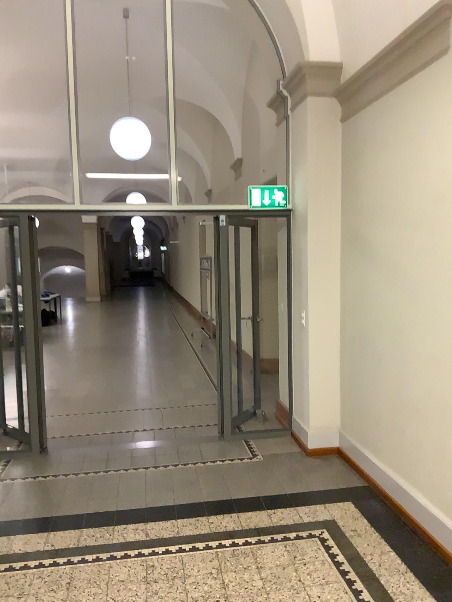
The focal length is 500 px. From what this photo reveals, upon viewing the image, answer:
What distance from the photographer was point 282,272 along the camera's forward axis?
183 inches

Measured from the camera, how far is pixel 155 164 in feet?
14.8

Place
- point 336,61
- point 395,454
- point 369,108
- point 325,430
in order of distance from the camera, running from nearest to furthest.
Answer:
1. point 395,454
2. point 369,108
3. point 336,61
4. point 325,430

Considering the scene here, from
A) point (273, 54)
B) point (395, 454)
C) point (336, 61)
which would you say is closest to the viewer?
point (395, 454)

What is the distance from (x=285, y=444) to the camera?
4.53m

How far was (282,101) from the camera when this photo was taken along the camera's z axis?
480 centimetres

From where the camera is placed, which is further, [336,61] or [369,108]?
[336,61]

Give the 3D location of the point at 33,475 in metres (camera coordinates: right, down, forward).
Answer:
(-1.53, 1.44, 3.96)

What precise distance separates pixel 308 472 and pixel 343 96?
2.98m

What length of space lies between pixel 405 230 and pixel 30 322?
11.2 ft

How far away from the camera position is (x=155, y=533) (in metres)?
3.11

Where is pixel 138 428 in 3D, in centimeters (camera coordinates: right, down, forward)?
(-85, 132, 494)

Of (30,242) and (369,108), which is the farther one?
(30,242)

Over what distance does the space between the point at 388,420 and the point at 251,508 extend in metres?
1.11

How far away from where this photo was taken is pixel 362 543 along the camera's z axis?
2957 mm

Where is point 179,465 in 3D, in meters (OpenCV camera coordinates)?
(-0.38, 1.41, 4.11)

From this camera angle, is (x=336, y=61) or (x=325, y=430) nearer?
(x=336, y=61)

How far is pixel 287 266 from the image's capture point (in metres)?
4.54

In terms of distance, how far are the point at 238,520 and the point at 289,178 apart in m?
2.78

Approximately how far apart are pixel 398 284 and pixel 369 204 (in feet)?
2.36

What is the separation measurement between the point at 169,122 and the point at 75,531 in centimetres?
331

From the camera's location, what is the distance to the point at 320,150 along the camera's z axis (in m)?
4.11

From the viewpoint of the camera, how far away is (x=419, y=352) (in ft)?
10.0
